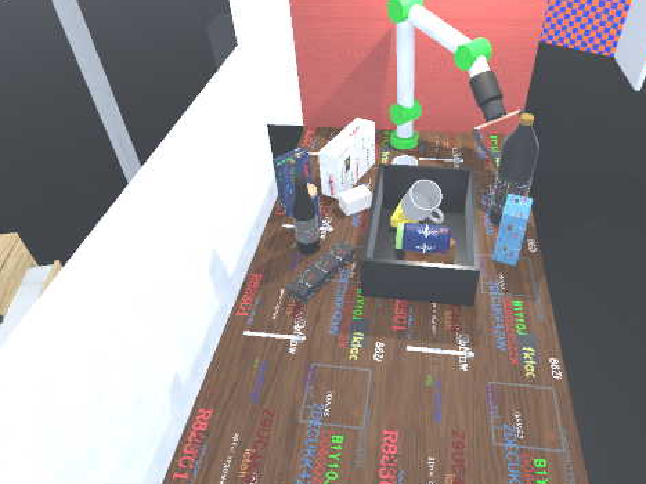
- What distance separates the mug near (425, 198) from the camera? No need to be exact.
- 1.3 metres from the camera.
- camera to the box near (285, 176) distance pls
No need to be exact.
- It's 1.3 metres away.
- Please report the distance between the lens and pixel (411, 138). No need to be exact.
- Close to 1.6 metres.
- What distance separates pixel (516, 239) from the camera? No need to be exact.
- About 1.1 metres.
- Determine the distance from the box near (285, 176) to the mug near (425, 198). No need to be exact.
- About 0.4 metres, straight-line.
